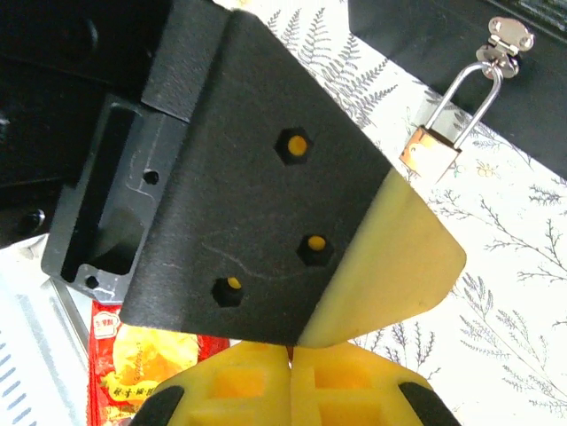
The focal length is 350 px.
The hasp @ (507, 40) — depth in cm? Roughly 16.6 cm.
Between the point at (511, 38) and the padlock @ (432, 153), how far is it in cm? Roughly 7.1 cm.
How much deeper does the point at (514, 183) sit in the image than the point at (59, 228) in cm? Roughly 15.2 cm.
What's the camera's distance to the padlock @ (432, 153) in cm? Roughly 21.5 cm.
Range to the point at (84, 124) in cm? Roughly 5.7 cm.
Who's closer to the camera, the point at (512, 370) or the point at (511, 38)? The point at (511, 38).
